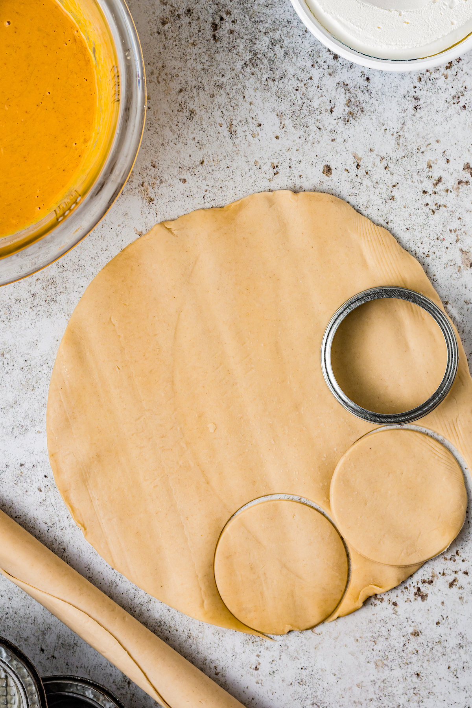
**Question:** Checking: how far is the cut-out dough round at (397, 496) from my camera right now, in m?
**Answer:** Approx. 0.396 metres

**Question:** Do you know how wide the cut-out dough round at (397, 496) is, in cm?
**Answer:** Approx. 8.4 centimetres

